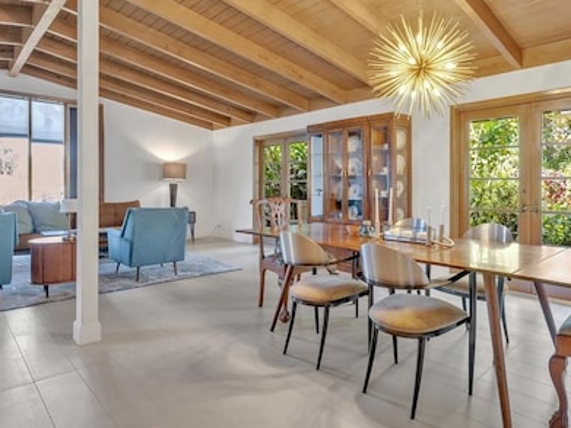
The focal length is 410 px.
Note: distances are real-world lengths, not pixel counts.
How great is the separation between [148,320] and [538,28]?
4.22 metres

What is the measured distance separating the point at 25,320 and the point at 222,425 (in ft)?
8.11

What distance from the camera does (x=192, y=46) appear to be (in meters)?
5.12

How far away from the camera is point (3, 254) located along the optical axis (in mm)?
4175

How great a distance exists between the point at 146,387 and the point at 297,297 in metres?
0.95

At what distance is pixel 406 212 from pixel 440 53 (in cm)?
274

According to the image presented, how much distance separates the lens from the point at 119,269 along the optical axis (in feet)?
18.2

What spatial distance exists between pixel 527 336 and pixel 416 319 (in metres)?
1.43

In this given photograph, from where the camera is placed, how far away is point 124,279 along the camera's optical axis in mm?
5037

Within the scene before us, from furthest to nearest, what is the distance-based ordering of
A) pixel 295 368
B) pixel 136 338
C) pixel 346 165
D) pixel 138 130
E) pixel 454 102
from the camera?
pixel 138 130 > pixel 346 165 > pixel 454 102 > pixel 136 338 > pixel 295 368

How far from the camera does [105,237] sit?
6026 millimetres

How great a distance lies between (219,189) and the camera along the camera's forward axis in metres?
8.72

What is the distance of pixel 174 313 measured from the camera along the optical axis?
3.73m

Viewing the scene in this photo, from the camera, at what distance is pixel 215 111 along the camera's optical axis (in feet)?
24.1

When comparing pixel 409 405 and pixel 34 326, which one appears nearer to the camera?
pixel 409 405

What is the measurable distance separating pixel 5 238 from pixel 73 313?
0.99 meters

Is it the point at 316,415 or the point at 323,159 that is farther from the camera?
the point at 323,159

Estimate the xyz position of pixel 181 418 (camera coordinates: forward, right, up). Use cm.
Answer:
(210, -47, -96)

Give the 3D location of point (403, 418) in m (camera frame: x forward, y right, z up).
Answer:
(1.95, 0.57, -0.97)

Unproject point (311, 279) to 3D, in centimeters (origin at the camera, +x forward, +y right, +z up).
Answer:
(282, 20, -44)

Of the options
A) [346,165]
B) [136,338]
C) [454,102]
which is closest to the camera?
[136,338]

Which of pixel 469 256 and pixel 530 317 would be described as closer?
pixel 469 256

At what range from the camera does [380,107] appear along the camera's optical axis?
507 cm
